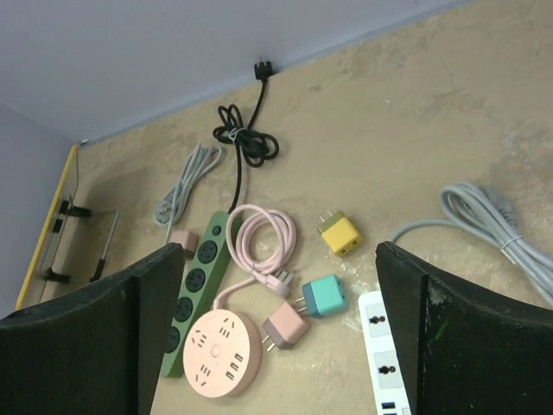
Question: On the horizontal interval spanning the centers of the green power strip and the yellow plug, which end, left or right, is the yellow plug at?
A. right
B. left
Answer: A. right

Question: Which side of the yellow plug, right or left in the camera view, faces away from the green power strip?
A. right
B. left
Answer: A. right

